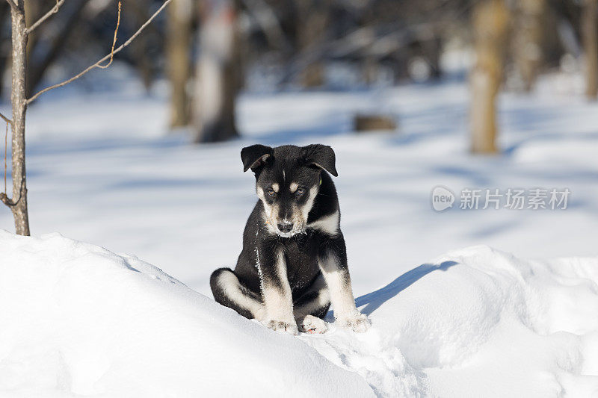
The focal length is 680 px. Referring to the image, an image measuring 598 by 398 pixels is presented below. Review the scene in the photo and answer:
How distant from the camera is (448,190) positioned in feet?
28.5

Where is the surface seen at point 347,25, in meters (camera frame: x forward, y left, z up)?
(37.84, -2.70, 9.75)

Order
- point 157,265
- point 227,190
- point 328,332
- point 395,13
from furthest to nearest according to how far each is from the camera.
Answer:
point 395,13 → point 227,190 → point 157,265 → point 328,332

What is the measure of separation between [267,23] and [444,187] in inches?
957

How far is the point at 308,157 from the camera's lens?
3557 millimetres

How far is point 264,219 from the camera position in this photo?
359 cm

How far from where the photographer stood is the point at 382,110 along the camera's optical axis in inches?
747

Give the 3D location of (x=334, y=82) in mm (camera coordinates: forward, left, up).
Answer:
(42219, -2217, 7280)

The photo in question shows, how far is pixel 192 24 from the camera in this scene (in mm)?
18719

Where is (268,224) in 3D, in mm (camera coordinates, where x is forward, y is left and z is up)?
(3506, 157, -132)

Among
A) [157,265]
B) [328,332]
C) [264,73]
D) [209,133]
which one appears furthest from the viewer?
[264,73]

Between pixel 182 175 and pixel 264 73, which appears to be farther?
pixel 264 73

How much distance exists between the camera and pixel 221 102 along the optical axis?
14.5m

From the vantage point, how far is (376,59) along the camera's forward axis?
33469mm

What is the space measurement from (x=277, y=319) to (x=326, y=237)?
0.50 metres

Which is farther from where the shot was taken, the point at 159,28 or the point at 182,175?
the point at 159,28

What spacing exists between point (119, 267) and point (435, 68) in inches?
1450

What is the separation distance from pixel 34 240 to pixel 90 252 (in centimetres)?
36

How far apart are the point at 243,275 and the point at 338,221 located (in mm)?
698

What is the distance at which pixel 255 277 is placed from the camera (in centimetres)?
381

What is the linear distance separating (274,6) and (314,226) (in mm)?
33665

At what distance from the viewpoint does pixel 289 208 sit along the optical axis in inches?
134

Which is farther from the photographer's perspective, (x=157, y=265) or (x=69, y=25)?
(x=69, y=25)
